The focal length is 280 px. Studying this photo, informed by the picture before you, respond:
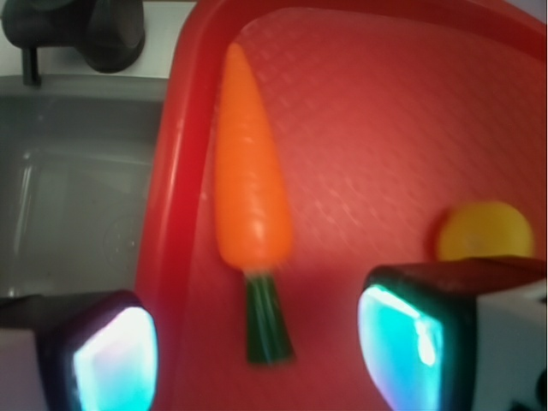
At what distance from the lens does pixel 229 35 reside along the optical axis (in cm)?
12.3

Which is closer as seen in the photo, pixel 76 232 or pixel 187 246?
pixel 187 246

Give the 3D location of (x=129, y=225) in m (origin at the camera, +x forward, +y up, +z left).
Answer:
(0.180, -0.010, 0.084)

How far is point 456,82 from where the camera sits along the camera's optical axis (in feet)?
0.403

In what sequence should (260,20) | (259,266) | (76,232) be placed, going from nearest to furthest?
(259,266), (260,20), (76,232)

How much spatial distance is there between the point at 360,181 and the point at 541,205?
0.085 meters

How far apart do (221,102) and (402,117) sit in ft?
0.263

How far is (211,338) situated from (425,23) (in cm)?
17.4

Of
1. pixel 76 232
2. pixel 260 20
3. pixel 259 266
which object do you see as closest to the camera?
pixel 259 266

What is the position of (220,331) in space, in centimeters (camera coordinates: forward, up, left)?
(11.5, -5.0, 1.6)

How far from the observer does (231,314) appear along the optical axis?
4.53 inches

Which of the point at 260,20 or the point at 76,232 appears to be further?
the point at 76,232

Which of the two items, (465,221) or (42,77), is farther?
(42,77)

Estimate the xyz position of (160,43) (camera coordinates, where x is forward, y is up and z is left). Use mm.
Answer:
(137, 83, 50)

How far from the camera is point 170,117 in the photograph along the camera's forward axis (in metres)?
0.110

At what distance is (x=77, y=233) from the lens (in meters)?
0.177

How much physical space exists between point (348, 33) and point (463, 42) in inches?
2.22

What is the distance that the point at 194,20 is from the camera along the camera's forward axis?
0.115 metres

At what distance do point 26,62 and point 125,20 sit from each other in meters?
0.058

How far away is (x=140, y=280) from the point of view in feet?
0.336

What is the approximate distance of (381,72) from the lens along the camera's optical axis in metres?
0.126

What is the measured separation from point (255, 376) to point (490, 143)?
14.4cm

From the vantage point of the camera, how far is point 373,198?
0.392 feet
